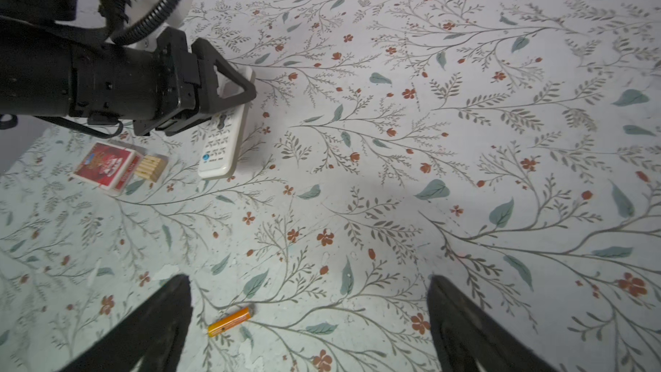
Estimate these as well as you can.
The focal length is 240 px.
Assuming the gripper stays put, which way should the remote control at (226,124) be moved to align with it? Answer left or right.
Right.
left or right: the wooden block at (149,170) position relative to gripper in the image?
Left.
do the fingertips overshoot the wooden block at (149,170) when the gripper goes 60 cm forward? (Y/N)
Y.
